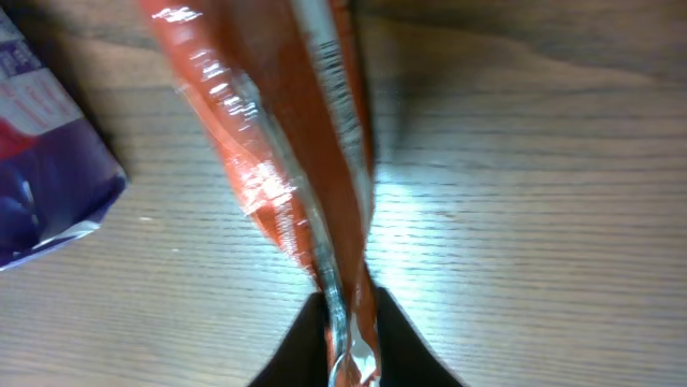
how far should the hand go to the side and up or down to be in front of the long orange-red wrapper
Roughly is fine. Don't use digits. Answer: one centimetre to the left, then five centimetres up
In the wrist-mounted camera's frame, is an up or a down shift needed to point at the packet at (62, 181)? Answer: up
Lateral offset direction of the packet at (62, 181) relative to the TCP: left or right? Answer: left
